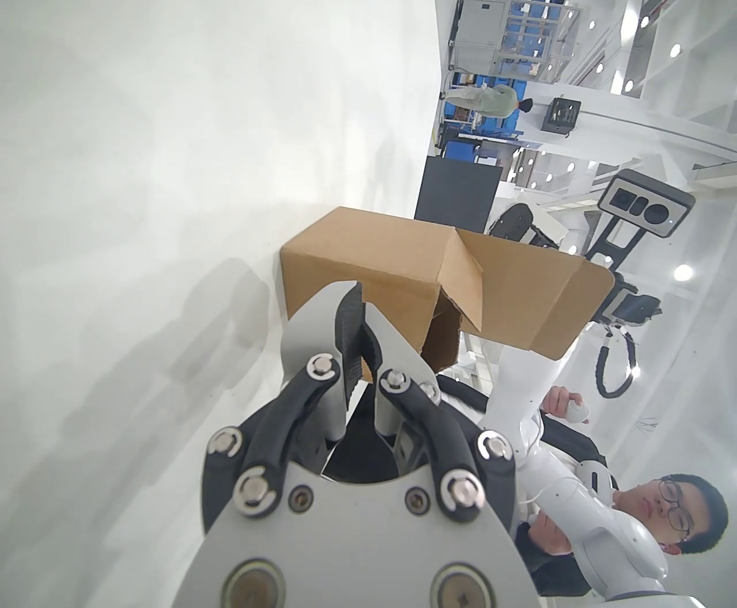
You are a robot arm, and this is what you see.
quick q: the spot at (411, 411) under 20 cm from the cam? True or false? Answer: true
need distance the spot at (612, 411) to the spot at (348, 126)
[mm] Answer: approximately 6559 mm
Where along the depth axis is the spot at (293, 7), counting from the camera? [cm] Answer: approximately 10.2 cm
